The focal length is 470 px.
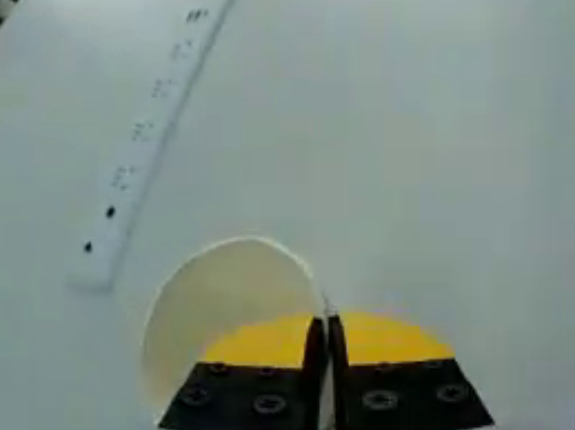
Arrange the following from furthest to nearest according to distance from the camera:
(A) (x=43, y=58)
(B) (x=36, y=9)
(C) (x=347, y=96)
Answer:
(B) (x=36, y=9) → (A) (x=43, y=58) → (C) (x=347, y=96)

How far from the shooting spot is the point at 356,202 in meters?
0.256

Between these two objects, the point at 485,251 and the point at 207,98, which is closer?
the point at 485,251

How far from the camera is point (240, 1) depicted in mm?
382

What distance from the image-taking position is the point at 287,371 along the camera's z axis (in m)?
0.095

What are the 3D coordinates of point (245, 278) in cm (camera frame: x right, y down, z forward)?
(-1.3, 2.0, 14.3)

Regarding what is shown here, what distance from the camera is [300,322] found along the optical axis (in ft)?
0.373

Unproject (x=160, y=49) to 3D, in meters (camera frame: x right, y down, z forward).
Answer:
(-0.120, -0.148, 0.404)

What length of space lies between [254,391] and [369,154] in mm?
198

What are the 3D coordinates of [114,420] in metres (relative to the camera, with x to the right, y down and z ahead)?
(-0.112, 0.138, 0.271)

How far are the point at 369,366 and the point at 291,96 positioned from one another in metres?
0.242

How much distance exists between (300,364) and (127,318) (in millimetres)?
230

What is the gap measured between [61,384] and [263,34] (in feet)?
1.026

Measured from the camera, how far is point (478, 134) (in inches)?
9.34

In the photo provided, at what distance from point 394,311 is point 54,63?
49.8 centimetres

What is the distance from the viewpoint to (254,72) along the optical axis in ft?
1.101

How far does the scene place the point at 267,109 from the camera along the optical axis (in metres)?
0.314

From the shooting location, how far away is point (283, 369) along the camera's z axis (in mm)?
95

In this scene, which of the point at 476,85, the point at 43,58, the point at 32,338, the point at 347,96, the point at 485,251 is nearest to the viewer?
the point at 485,251

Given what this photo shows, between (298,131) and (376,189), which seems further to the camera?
(298,131)

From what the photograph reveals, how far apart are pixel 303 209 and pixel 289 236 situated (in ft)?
0.057

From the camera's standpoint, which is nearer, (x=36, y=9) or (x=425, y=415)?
(x=425, y=415)

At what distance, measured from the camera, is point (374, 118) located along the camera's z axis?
27.2 centimetres
